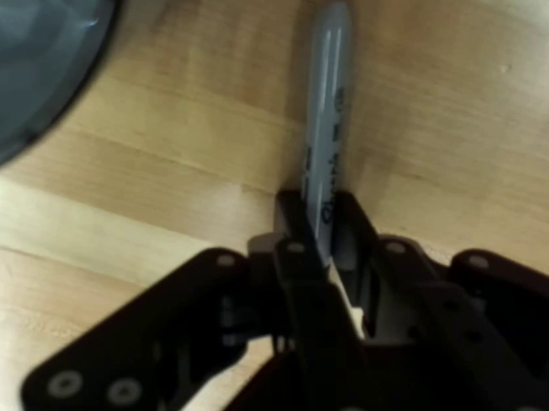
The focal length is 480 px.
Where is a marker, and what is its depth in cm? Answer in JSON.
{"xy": [331, 27], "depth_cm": 13.8}
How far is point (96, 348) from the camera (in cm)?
8.9
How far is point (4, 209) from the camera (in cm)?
16.9
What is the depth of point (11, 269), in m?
0.179
